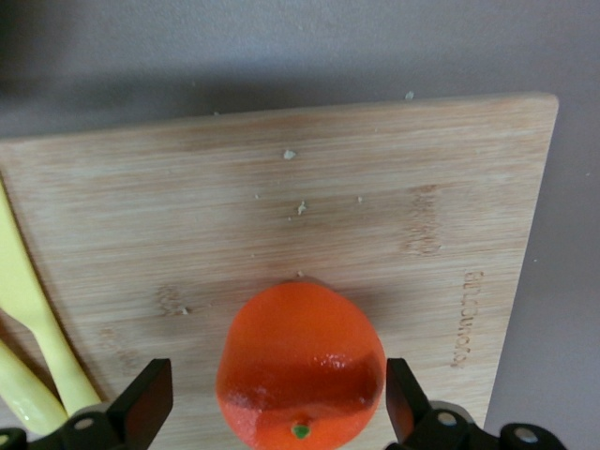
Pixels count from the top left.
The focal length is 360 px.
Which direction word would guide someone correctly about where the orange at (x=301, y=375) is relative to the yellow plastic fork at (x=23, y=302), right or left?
Right

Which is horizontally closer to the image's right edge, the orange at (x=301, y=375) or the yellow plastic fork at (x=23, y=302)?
The orange

